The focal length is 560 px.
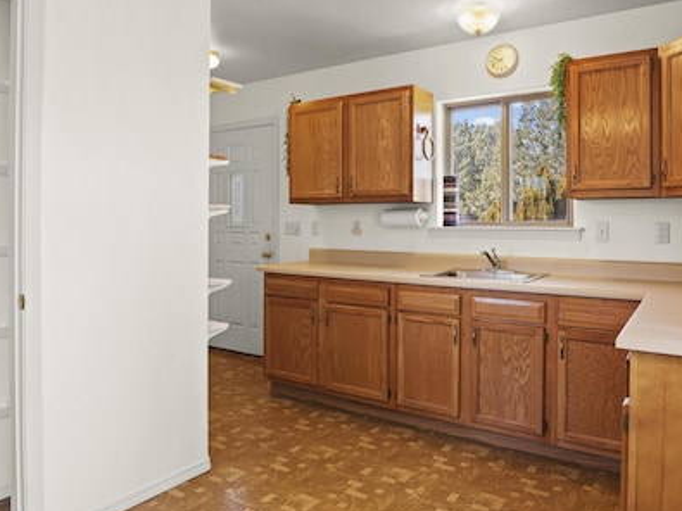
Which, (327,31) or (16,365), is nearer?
(16,365)

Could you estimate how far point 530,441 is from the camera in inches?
113

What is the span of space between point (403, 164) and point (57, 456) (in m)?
2.42

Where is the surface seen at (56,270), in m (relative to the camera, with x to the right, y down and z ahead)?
(-1.06, 0.05, 2.14)

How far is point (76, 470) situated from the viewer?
223 centimetres

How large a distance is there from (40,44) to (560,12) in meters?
2.64

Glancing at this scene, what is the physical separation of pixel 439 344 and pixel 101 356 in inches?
68.1

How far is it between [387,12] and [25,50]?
1.95m

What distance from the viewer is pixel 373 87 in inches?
161

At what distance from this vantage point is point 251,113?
491 centimetres

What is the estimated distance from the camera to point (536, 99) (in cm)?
347

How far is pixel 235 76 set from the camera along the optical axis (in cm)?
467

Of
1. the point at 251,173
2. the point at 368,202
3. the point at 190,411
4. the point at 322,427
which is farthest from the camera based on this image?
the point at 251,173

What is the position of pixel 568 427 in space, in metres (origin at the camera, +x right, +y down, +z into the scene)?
(1.12, 0.84, 2.71)

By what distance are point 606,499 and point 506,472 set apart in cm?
46

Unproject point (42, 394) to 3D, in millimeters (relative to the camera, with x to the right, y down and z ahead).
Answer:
(-1092, 509, 2112)

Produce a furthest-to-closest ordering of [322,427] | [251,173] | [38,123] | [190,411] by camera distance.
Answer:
[251,173] → [322,427] → [190,411] → [38,123]

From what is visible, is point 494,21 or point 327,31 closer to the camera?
point 494,21

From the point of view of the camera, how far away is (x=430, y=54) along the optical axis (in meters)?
3.81

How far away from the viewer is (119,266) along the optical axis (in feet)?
7.74

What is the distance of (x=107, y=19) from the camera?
89.8 inches

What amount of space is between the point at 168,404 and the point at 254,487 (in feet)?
1.78
